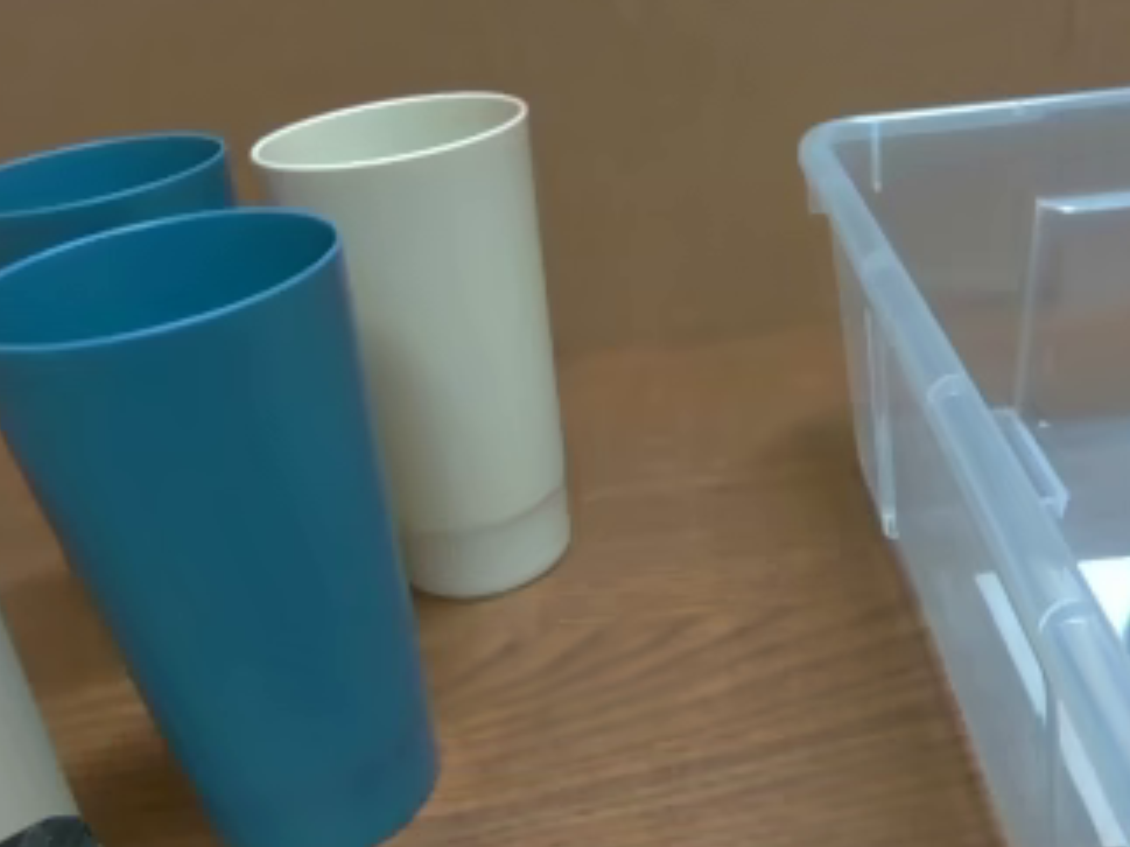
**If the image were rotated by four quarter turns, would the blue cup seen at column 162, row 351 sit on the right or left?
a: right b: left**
b

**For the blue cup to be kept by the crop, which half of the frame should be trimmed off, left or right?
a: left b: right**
b

